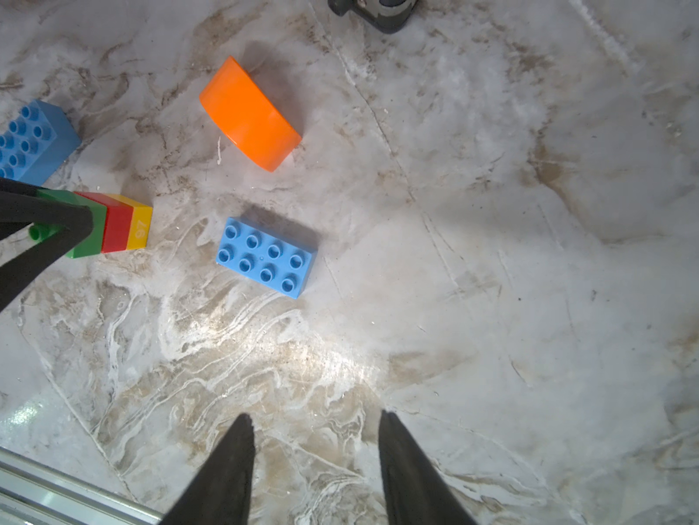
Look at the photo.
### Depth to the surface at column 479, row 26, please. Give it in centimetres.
18.3 cm

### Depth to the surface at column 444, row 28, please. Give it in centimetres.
18.5 cm

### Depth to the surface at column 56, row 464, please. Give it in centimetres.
26.2 cm

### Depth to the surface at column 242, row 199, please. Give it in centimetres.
21.0 cm

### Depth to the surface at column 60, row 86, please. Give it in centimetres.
20.9 cm

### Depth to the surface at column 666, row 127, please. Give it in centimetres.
18.4 cm

